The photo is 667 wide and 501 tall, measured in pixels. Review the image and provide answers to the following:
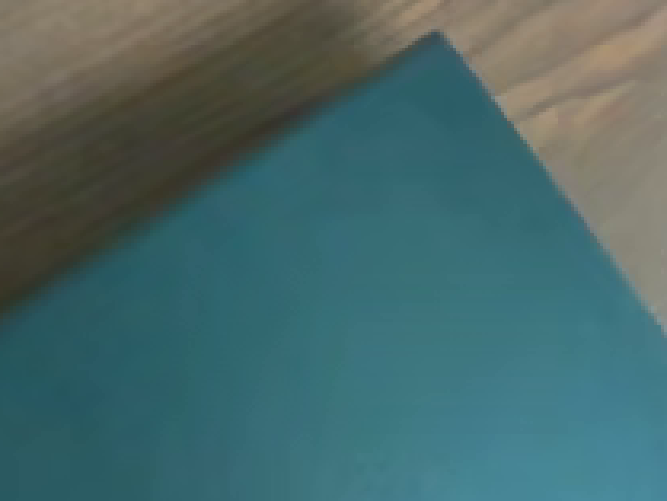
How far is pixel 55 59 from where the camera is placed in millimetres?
386

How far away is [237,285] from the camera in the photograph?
30.6 centimetres

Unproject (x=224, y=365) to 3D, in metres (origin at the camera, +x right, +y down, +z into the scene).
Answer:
(-0.031, 0.033, 0.302)

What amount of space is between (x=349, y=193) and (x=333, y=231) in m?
0.01

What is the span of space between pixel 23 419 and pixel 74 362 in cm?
2.0

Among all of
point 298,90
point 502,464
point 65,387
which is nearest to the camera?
point 65,387

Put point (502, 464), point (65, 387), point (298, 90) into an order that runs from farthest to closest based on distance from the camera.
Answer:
point (298, 90) → point (502, 464) → point (65, 387)

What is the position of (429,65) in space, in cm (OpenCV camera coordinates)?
(3.1, -6.0, 33.3)

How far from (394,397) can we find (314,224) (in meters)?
0.06

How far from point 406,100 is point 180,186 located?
0.11 m

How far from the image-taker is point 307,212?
0.32 m

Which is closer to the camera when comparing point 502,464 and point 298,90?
point 502,464

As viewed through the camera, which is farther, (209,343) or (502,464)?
(502,464)

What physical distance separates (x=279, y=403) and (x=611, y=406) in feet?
0.36

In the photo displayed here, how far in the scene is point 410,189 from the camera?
32.5cm

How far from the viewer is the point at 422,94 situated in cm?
33.1

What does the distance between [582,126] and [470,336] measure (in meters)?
0.17

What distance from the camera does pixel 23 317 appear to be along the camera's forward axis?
289mm

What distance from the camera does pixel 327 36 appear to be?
16.64 inches

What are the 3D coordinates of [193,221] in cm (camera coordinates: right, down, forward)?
(-4.1, -0.9, 30.5)

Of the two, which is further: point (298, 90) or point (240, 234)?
point (298, 90)

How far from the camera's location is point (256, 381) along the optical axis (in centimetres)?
30.4

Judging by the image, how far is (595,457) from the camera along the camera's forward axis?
1.087ft
